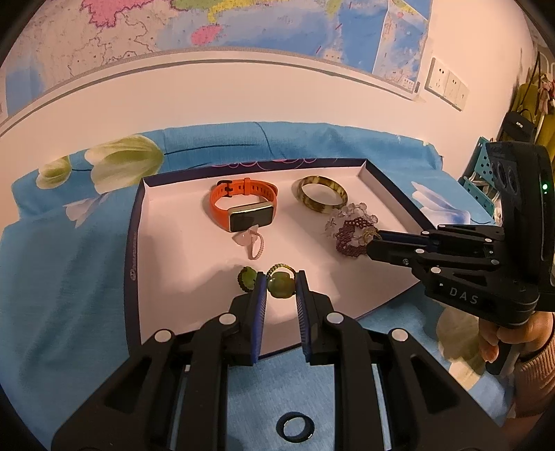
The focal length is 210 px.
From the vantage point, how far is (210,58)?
201mm

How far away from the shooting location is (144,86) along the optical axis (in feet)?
0.624

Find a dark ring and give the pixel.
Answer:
[295, 426]

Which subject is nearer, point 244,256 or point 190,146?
point 244,256

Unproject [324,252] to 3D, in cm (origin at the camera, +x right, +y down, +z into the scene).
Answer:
(4.1, 2.7, 19.3)

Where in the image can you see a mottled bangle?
(323, 193)

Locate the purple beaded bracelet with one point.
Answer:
[350,238]

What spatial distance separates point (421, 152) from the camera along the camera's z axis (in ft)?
1.446

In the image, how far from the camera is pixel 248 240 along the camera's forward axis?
0.182 meters

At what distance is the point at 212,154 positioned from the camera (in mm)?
275

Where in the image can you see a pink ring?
[252,243]

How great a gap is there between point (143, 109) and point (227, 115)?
0.122 meters

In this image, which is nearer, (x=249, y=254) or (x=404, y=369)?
(x=404, y=369)

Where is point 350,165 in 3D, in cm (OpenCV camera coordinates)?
(10.2, -8.3, 28.6)

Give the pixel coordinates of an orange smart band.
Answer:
(243, 205)

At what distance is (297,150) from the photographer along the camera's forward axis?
1.031 feet

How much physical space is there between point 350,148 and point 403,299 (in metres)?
0.276

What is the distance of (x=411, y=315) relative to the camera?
15.5cm

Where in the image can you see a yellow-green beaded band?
[280, 288]

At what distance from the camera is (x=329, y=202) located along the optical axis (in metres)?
0.244

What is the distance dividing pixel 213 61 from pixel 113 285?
0.274 metres

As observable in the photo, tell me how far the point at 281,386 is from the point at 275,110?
0.329 metres

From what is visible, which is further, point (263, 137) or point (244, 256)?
point (263, 137)
